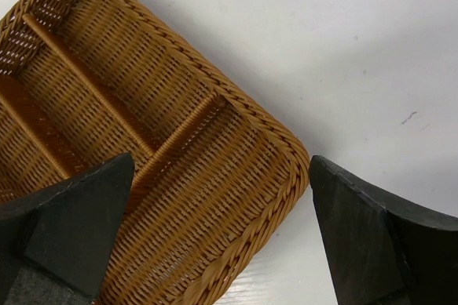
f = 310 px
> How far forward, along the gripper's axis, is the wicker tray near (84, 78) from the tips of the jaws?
17.4 cm.
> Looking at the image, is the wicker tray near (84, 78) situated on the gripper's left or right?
Left.
